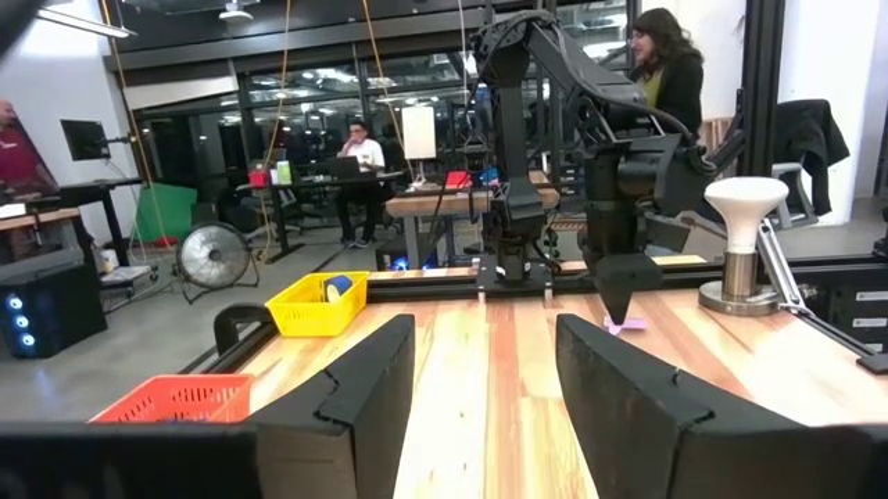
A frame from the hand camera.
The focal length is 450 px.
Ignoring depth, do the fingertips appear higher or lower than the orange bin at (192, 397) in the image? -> In the image, the fingertips appear higher than the orange bin at (192, 397).
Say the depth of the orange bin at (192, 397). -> About 44.0 centimeters from the camera.
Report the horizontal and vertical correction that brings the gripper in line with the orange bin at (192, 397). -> 26.3 centimeters left and 22.8 centimeters down to line up with the orange bin at (192, 397).
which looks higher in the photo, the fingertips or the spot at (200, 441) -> In the photo, the fingertips appear higher than the spot at (200, 441).
